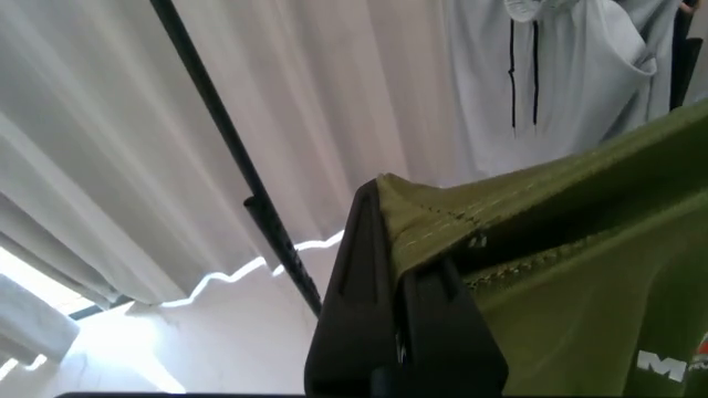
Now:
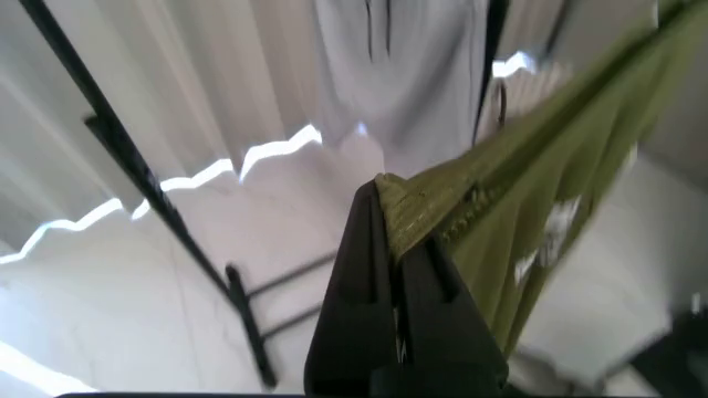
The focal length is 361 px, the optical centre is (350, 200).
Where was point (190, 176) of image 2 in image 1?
[325, 239]
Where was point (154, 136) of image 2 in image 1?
[297, 202]
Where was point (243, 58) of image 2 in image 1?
[378, 129]
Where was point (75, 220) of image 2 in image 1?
[230, 274]
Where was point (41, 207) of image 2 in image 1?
[208, 262]
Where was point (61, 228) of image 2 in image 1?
[219, 279]
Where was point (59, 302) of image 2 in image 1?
[210, 347]
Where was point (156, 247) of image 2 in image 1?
[291, 305]
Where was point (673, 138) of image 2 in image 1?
out of view
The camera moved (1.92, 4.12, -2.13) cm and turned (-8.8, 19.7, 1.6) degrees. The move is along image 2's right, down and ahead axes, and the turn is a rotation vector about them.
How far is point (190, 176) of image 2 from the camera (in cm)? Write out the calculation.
Same point in image 1: (325, 239)
Lens distortion: small
Without the rotation = (325, 239) rotated by (8.8, -19.7, -1.6) degrees = (193, 186)
Shift in y = 186 - 176 = 10 px
Pixels from centre = 186 - 200 = -14 px
Depth = (focal length * move down - pixels from centre * move ahead) / shift = (361 * 4.12 - (-14) * (-2.13)) / 10 = (1487.32 - 29.82) / 10 = 1457.5 / 10 = 145.8 cm
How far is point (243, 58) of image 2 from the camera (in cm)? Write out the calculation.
Same point in image 1: (378, 129)
Lens distortion: small
Without the rotation = (378, 129) rotated by (8.8, -19.7, -1.6) degrees = (247, 66)
Shift in y = 66 - 58 = 8 px, too small to triangulate
Estimated depth ~ 122.6 cm
